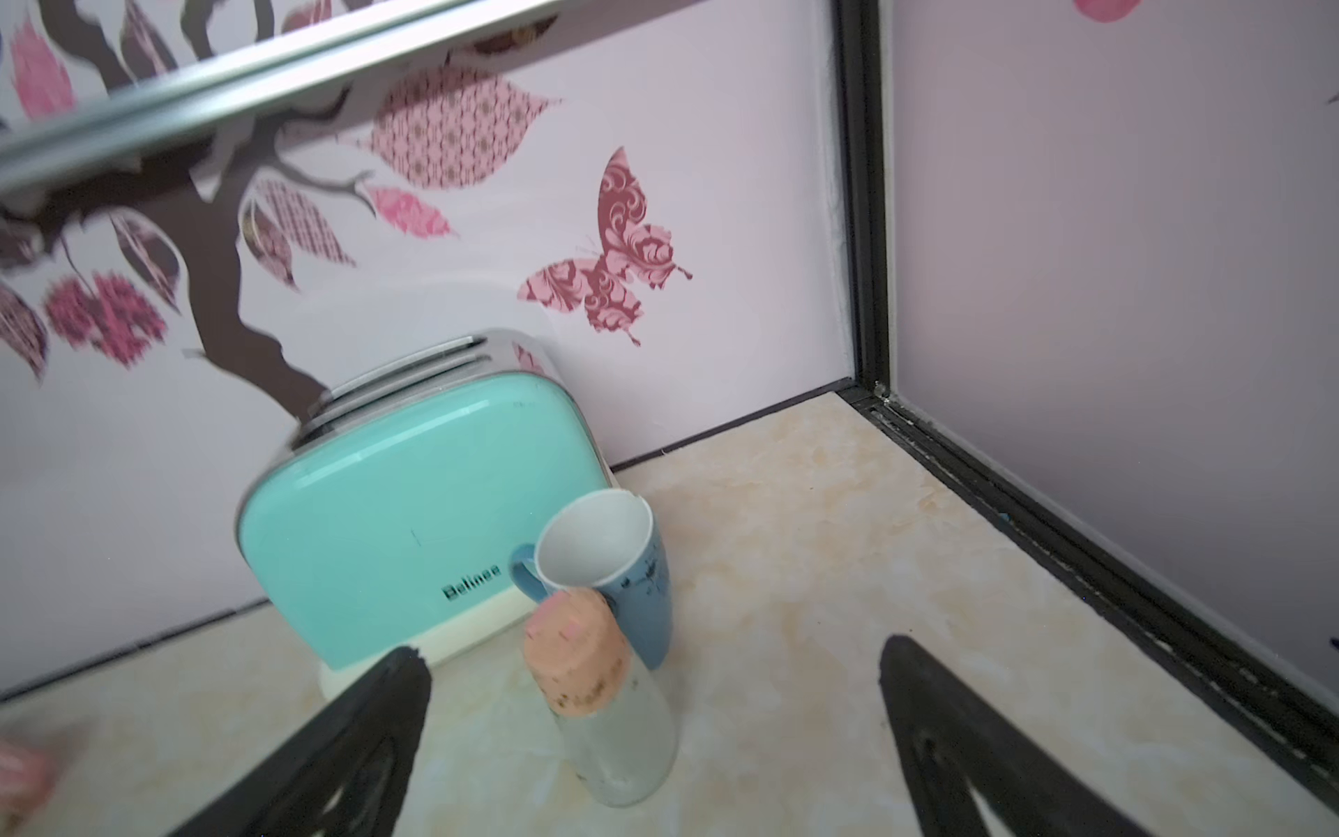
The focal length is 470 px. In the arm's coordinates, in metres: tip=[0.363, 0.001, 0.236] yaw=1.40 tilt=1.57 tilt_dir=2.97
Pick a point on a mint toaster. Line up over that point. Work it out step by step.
Mint toaster: pixel (434, 460)
Where the gripper would land: below the image
Offset right in the image ≈ -0.182 m
Offset up in the image ≈ 0.218 m
Image right, in the arm's axes = (cos(yaw), sin(yaw)) = (cos(1.40), sin(1.40)) = (0.170, 0.985)
Image up, in the arm's axes = (-sin(yaw), cos(yaw)) = (-0.985, 0.170)
Move = offset right · image right + offset up · image up = -0.182 · (0.170, 0.985) + 0.218 · (-0.985, 0.170) = (-0.246, -0.142) m
Target = tip + move = (0.363, 0.001) + (-0.246, -0.142) = (0.117, -0.141) m
Distance to move = √((-0.246)² + (-0.142)²) = 0.284 m
Lined up before the move (within 0.02 m)? 0.284 ≥ 0.02, so no
